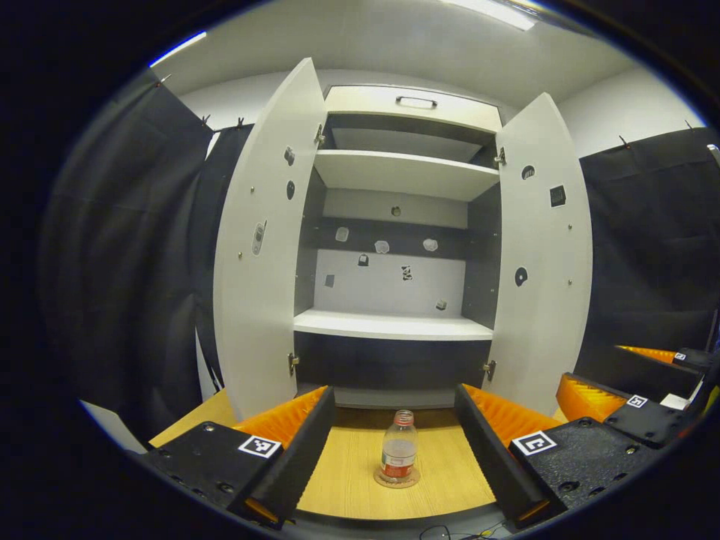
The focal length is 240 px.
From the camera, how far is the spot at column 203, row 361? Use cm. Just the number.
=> 84.1
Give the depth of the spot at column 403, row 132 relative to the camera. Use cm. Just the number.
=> 57.2
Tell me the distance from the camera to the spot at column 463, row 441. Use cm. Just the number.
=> 40.7
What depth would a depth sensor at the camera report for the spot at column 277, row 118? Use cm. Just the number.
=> 27.8
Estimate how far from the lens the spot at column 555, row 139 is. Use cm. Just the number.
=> 24.8
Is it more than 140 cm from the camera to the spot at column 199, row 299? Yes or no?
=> No.
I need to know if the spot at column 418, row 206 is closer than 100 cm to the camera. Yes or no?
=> Yes.
